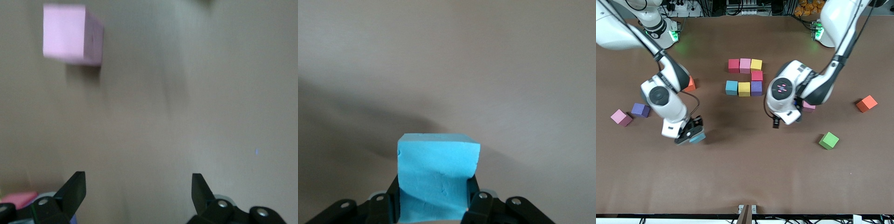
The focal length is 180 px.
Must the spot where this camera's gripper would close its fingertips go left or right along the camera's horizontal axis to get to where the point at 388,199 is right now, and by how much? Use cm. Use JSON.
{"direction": "left", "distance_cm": 2.7}

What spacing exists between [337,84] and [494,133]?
242 mm

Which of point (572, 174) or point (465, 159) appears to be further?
point (572, 174)

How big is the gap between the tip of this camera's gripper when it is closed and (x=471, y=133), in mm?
114

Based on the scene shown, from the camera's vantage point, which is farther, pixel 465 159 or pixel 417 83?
pixel 417 83

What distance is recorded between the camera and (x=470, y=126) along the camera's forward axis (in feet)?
0.86

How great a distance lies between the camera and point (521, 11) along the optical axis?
0.26m

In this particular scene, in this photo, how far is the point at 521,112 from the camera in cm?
26.3

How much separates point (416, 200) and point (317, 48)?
267mm

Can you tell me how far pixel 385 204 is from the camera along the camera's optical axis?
10.7 centimetres

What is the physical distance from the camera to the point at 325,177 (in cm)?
26.4

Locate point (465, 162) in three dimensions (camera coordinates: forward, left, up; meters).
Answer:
(0.132, -0.013, -0.036)

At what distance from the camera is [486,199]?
110 millimetres

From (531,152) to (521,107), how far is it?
67mm

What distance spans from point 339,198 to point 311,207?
43 millimetres

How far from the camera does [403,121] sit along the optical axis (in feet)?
0.87

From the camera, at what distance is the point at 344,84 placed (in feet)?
0.86

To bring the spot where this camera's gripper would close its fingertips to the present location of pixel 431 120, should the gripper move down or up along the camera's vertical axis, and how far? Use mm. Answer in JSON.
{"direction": "up", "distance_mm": 48}

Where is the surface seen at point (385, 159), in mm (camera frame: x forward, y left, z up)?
(264, 92, -68)

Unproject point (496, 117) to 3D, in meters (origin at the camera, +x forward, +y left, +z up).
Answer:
(0.264, -0.071, -0.007)

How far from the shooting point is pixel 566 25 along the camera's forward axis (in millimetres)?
262

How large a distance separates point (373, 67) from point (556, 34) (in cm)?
27.4

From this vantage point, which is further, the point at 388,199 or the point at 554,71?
the point at 554,71

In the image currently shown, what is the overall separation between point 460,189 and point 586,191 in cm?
24.2

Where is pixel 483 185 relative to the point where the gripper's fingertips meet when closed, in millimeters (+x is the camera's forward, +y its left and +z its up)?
(101, -63, -47)
